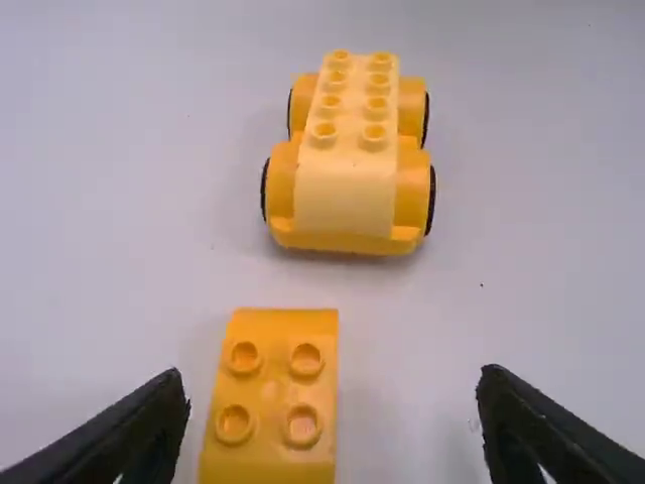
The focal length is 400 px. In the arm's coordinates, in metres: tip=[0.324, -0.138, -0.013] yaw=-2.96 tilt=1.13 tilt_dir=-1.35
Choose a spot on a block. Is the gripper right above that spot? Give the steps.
Block: pixel (269, 393)
Spot straight below the gripper: (334, 394)
Offset right in the image ≈ -0.016 m
Offset up in the image ≈ 0.001 m
Image right, in the arm's axes = (cos(yaw), sin(yaw)) = (cos(-2.96), sin(-2.96)) = (-0.984, -0.181)
Image up, in the arm's axes = (-sin(yaw), cos(yaw)) = (0.181, -0.984)
Move = offset right × image right + offset up × image up = -0.016 × (-0.984, -0.181) + 0.001 × (0.181, -0.984) = (0.016, 0.002) m
New position = tip + move = (0.324, -0.138) + (0.016, 0.002) = (0.340, -0.136) m
Length of the move = √(0.016² + 0.002²) = 0.016 m
Lined up (within 0.02 m)? 0.016 < 0.02, so yes
